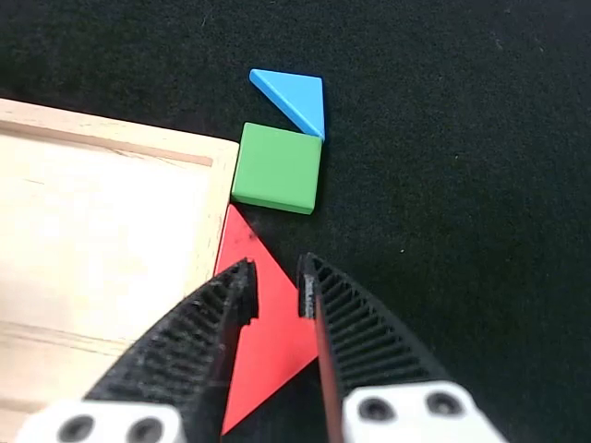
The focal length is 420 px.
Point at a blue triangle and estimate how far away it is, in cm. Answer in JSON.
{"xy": [297, 97], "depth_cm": 19.3}
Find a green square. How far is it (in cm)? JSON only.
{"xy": [278, 169], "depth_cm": 17.9}
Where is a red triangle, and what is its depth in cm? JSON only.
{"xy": [278, 347], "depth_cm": 15.8}
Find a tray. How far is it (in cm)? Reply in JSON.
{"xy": [121, 137], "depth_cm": 17.6}
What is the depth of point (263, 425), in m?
0.15
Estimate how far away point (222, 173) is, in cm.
17.6
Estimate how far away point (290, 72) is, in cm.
20.9
